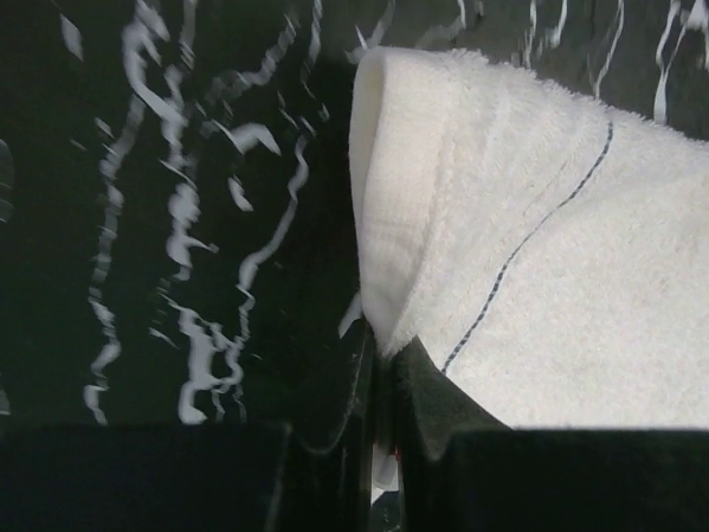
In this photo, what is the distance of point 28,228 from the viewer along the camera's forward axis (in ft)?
0.606

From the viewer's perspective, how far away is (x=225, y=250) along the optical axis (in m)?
0.190

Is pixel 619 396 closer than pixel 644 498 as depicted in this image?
No

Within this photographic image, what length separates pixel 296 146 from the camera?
0.585 ft

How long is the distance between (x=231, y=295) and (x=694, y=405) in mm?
196

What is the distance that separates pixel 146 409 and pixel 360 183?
0.456 feet

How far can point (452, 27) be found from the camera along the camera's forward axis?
0.167m

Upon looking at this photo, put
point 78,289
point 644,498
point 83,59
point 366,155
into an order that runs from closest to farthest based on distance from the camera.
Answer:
point 644,498
point 366,155
point 83,59
point 78,289

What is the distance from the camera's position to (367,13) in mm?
165

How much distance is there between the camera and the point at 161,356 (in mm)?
202

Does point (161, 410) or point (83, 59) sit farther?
point (161, 410)

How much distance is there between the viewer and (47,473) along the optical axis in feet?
0.109

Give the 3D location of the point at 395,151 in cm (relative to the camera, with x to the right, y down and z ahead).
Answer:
(1.0, -2.9, 12.7)

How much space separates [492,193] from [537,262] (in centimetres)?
3.8

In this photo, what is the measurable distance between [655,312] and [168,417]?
0.647 feet

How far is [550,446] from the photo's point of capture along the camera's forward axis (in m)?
0.032

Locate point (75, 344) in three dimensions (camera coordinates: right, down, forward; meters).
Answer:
(-0.105, 0.029, 0.200)
